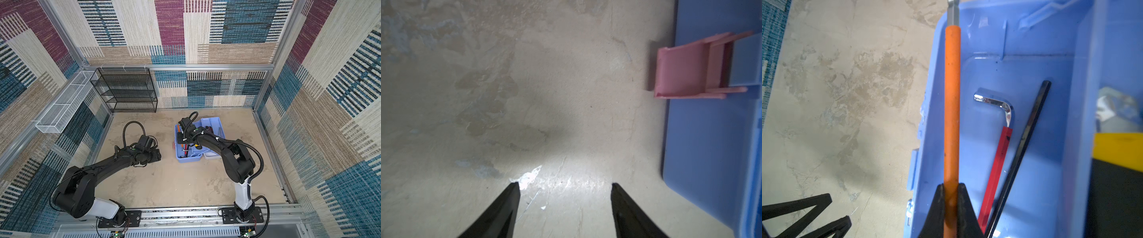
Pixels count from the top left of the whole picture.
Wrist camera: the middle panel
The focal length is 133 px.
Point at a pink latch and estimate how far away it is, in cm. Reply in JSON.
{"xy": [679, 72], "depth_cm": 12.8}
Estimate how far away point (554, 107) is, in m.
0.13
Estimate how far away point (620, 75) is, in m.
0.15
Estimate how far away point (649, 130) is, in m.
0.16
